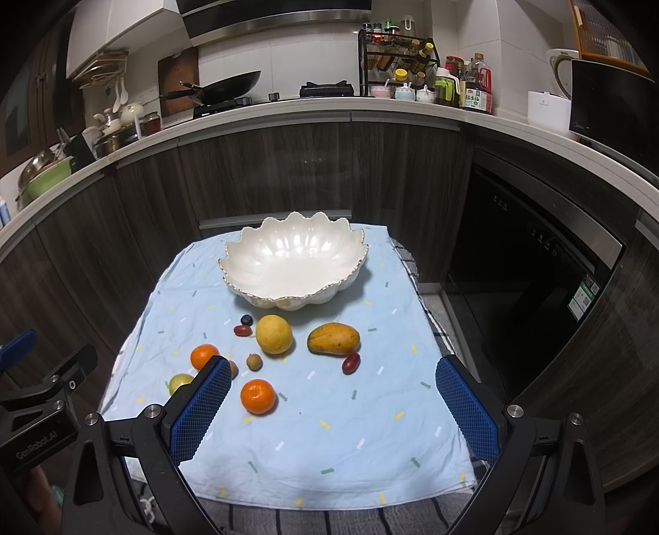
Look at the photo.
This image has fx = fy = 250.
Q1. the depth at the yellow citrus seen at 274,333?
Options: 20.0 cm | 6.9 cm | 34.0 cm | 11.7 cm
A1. 34.0 cm

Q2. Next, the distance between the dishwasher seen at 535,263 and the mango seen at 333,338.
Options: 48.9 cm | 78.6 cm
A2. 48.9 cm

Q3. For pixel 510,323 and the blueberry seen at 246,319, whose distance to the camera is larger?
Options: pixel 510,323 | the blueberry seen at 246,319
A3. pixel 510,323

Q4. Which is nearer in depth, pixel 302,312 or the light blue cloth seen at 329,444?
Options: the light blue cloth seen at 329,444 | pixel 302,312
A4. the light blue cloth seen at 329,444

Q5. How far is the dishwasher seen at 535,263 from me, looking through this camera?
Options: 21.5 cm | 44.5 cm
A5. 44.5 cm

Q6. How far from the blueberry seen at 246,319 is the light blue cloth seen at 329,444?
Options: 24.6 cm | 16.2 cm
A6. 24.6 cm

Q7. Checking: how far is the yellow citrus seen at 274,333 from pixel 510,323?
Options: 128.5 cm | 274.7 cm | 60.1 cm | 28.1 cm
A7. 60.1 cm

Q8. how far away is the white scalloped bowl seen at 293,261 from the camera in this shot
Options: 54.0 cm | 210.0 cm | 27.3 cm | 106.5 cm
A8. 54.0 cm

